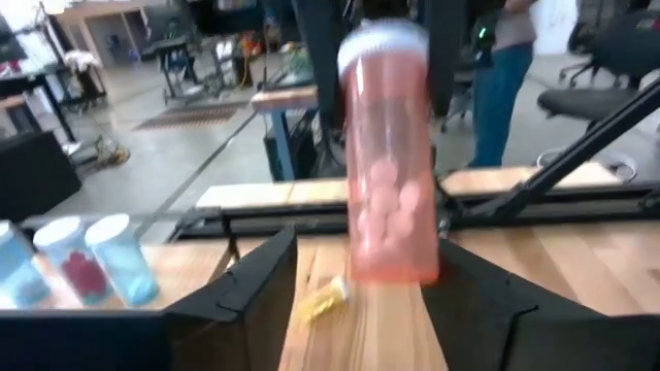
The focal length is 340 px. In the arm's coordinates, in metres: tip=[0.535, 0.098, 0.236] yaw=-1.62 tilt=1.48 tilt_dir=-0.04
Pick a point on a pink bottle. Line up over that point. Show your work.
Pink bottle: at (391, 175)
Spot straight below the gripper: (363, 246)
Gap right in the picture ≈ 0.011 m
Gap up in the picture ≈ -0.001 m
Picture right, in the arm's axes = (cos(yaw), sin(yaw)) = (cos(-1.62), sin(-1.62)) = (-0.049, -0.999)
Picture up, in the arm's axes = (-sin(yaw), cos(yaw)) = (0.999, -0.049)
Move = gap right × picture right + gap up × picture up = 0.011 × (-0.049, -0.999) + (-0.001) × (0.999, -0.049) = (-0.002, -0.011) m
New position = tip + move = (0.535, 0.098) + (-0.002, -0.011) = (0.533, 0.087) m
Distance to move = √((-0.002)² + (-0.011)²) = 0.011 m
Already lined up (within 0.02 m)? 0.011 < 0.02, so yes
